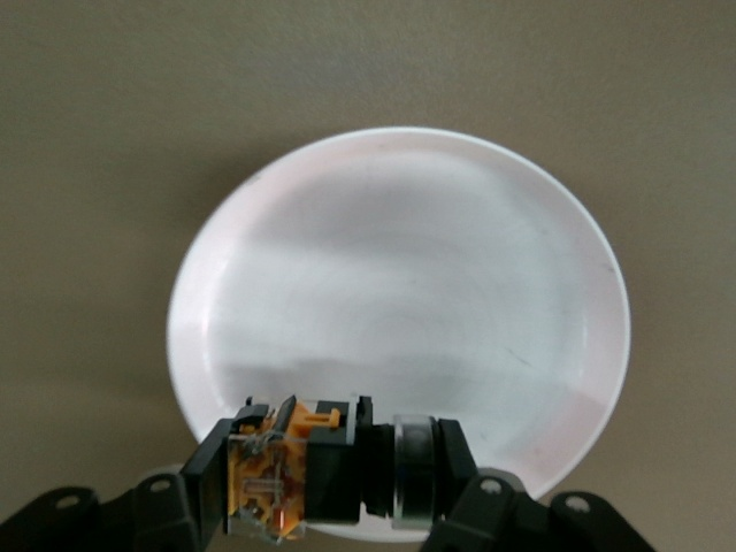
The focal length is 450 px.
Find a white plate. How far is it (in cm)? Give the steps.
Location: (415, 269)
Edges: (185, 262), (628, 337)
Size in pixels = sqrt((628 - 185)^2 + (337 - 262)^2) = 449 px
True size: about 17.4 cm
Distance = focal length * true size / size in pixels = 450 * 17.4 / 449 = 17.4 cm
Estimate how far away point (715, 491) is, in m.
0.226
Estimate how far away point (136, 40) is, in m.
0.162
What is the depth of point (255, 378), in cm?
20.2
